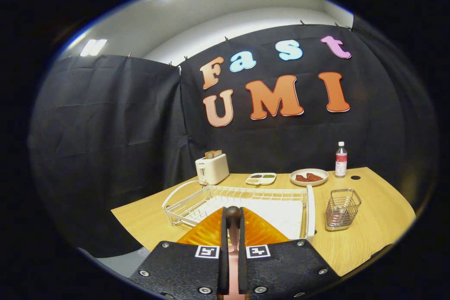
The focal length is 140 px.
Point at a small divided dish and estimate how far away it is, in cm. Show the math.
Location: (261, 179)
Endpoints: (246, 179), (275, 179)
Span in the image = 275 - 246 = 29 px
True span: about 15.5 cm
Distance = focal length * true span / span in the image = 140 * 15.5 / 29 = 74.8 cm
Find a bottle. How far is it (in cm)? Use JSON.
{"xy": [341, 160], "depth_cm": 52.0}
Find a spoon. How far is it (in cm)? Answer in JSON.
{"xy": [232, 214], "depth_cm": 11.8}
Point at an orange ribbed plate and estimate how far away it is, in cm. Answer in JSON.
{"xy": [261, 232], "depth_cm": 9.0}
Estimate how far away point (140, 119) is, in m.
0.946
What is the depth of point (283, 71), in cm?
78.8
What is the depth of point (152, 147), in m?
1.023
